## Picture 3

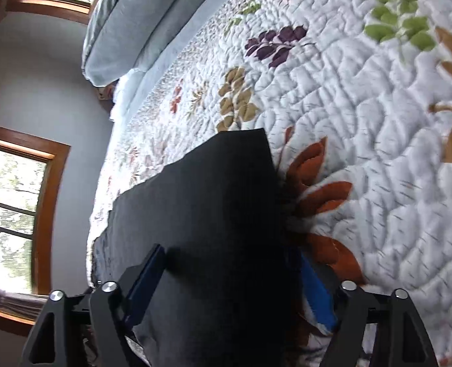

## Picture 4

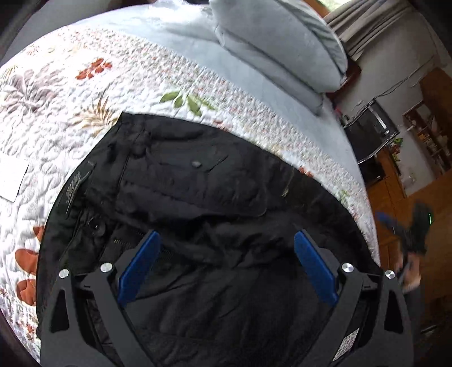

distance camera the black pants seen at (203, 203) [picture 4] Depth: 21.6 centimetres.
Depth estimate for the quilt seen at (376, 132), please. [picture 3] Roughly 8.4 centimetres.
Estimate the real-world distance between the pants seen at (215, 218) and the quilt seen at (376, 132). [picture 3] ~10.1 centimetres
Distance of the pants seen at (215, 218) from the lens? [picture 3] I'd say 10.7 centimetres.
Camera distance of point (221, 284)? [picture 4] Roughly 17.2 centimetres.
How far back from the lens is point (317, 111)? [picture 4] Maybe 80.5 centimetres.
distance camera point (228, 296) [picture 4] Maybe 16.8 centimetres.
